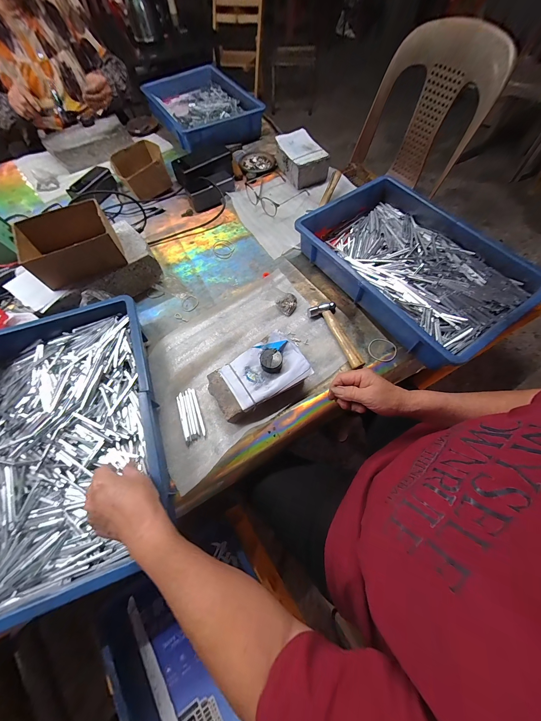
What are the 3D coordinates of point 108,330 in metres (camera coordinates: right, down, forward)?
(-0.302, -0.057, 0.470)

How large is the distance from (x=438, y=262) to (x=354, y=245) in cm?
17.5

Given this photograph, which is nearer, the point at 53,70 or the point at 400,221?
the point at 400,221

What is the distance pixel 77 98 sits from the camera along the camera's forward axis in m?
0.841

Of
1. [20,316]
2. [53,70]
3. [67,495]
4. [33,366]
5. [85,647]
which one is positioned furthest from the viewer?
[53,70]

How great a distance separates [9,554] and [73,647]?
640 mm

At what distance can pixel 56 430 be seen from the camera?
39.8 centimetres

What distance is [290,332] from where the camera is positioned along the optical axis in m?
0.509

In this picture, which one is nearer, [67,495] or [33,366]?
[67,495]

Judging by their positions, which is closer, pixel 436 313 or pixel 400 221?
pixel 436 313

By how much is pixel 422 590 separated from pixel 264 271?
1.841 feet

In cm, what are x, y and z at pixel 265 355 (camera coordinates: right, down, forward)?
(-0.9, -0.8, 42.7)

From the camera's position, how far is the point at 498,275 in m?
0.478

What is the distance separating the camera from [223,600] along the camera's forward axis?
0.798 feet

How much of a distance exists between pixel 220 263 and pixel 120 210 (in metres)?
0.347

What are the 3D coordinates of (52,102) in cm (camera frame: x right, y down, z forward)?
(-60.4, -71.5, 69.6)

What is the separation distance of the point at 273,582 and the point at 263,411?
1.949ft

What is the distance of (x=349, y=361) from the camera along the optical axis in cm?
47.8

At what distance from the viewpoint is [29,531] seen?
13.78 inches

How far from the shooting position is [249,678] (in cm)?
21.2

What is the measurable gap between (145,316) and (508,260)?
727mm

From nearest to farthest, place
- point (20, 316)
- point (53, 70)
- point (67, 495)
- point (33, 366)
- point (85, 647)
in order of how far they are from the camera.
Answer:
1. point (67, 495)
2. point (33, 366)
3. point (20, 316)
4. point (85, 647)
5. point (53, 70)

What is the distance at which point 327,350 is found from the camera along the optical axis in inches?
19.42
